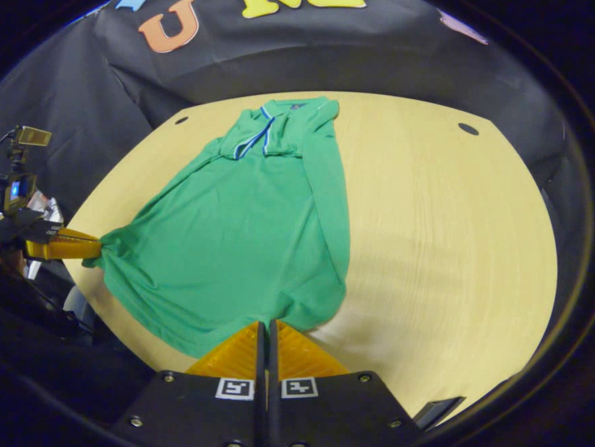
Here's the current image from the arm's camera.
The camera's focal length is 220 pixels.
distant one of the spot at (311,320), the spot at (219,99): The spot at (219,99)
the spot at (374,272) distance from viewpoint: 7.8 inches
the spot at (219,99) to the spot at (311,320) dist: 32.4 inches
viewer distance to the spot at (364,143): 12.9 inches
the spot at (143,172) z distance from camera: 15.7 inches
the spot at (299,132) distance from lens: 14.4 inches
